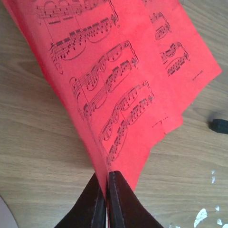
camera range to the sheets at (111, 71) (metres): 0.208
the spot at pixel (25, 137) to the sheets at (111, 71) dist (metres): 0.112
the spot at pixel (44, 196)–the spot at pixel (103, 208) distance (metres): 0.132
the spot at pixel (193, 64) z distance from camera (metres): 0.262
the spot at pixel (103, 208) camera depth (metres): 0.068
proximity winner the spot at pixel (148, 35) vs the spot at pixel (25, 137): spot at pixel (25, 137)
